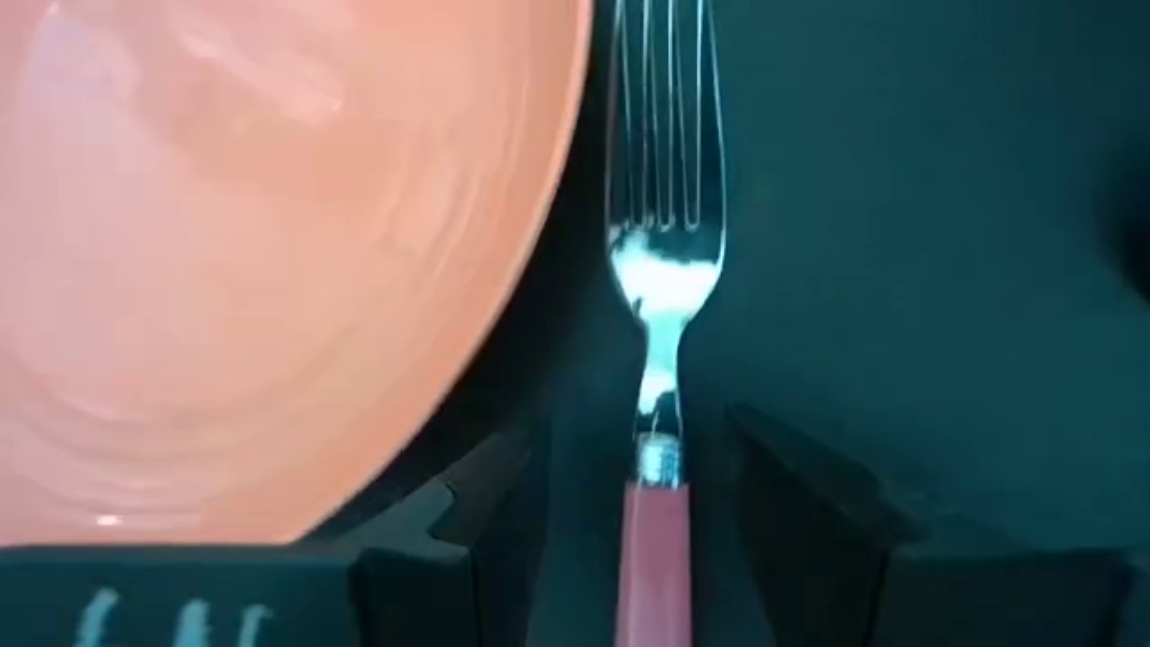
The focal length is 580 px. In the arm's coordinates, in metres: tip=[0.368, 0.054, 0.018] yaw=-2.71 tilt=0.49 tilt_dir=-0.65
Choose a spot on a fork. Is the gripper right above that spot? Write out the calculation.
Fork: at (665, 180)
Where the gripper would land: (649, 415)
Offset right in the image ≈ 0.004 m
Offset up in the image ≈ 0.053 m
Image right, in the arm's axes = (cos(yaw), sin(yaw)) = (cos(-2.71), sin(-2.71)) = (-0.908, -0.418)
Image up, in the arm's axes = (-sin(yaw), cos(yaw)) = (0.418, -0.908)
Move = offset right × image right + offset up × image up = 0.004 × (-0.908, -0.418) + 0.053 × (0.418, -0.908) = (0.019, -0.050) m
New position = tip + move = (0.368, 0.054) + (0.019, -0.050) = (0.387, 0.004) m
Distance to move = √(0.019² + (-0.050)²) = 0.053 m
Lined up (within 0.02 m)? 0.053 ≥ 0.02, so no
